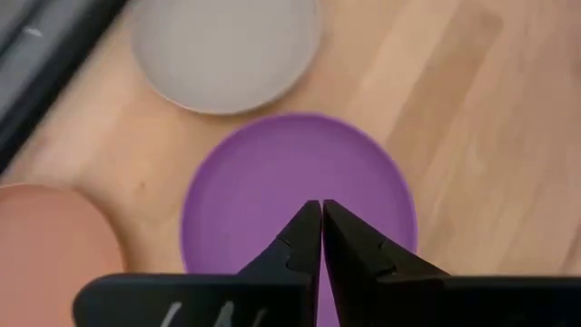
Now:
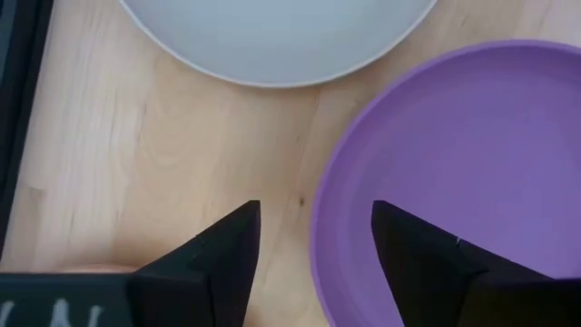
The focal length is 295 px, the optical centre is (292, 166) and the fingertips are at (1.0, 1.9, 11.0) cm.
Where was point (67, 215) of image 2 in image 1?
[56, 158]
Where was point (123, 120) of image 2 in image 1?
[110, 113]
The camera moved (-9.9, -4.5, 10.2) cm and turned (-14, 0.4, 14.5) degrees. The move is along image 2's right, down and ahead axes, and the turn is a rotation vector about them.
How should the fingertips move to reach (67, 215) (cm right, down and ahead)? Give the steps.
Match in image 1: (56, 158)
Lens distortion: small
Corrected for the turn = (56, 158) rotated by (14, -0.4, -14.5) degrees = (46, 147)
Disparity in y = 147 - 215 = -68 px
Pixels from centre = 147 - 166 = -19 px
Depth = (focal length * move down - pixels from centre * move ahead) / disparity = (295 * (-4.5) - (-19) * 10.2) / (-68) = (-1327.5 - (-193.8)) / (-68) = -1133.7 / (-68) = 16.7 cm
Right of the camera ~ -12.9 cm
Down from the camera ~ 2.8 cm
Offset = (right, down, depth) - fingertips = (-12.9, 2.8, 16.7) - (1.0, 1.9, 11.0) = (-13.9, 0.9, 5.7) cm
Between the fingers? no
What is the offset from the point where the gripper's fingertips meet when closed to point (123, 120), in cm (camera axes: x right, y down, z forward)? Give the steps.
Match in image 1: (110, 113)
Lens distortion: too large to triangulate
Depth ~ 16.0 cm
Right of the camera = (x - centre x) * depth / focal length = (123 - 292) * 16.0 / 295 = -9.2 cm
Down from the camera = (y - centre y) * depth / focal length = (120 - 166) * 16.0 / 295 = -2.5 cm
Offset = (right, down, depth) - fingertips = (-9.2, -2.5, 16.0) - (1.0, 1.9, 11.0) = (-10.2, -4.4, 5.0) cm
Between the fingers? no
